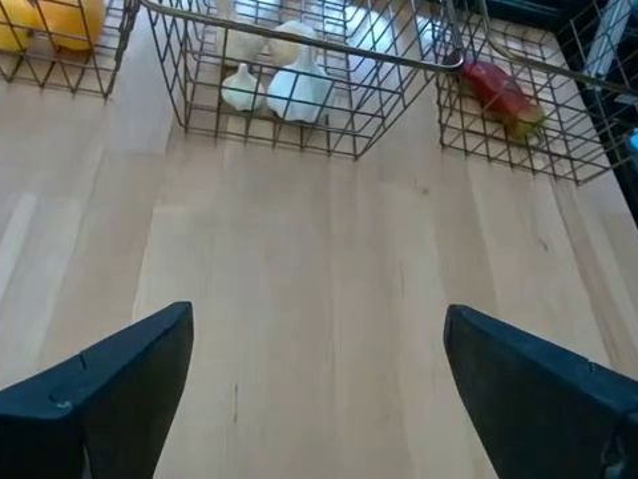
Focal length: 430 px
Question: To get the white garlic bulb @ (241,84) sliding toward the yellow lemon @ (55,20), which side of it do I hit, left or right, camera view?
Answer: right

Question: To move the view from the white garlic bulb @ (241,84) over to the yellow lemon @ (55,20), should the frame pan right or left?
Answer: left

